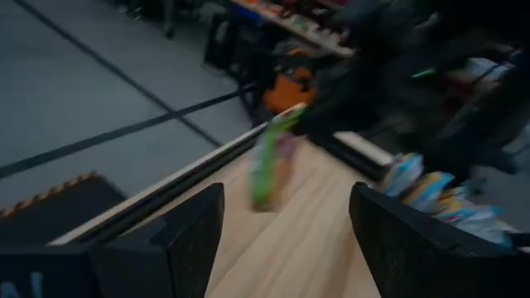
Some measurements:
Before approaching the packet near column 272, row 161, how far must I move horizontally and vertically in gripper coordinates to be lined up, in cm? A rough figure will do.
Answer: 1 cm left; 4 cm down.
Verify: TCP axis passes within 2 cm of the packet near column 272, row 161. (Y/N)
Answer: N.
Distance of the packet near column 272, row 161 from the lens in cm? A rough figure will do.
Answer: 27 cm.
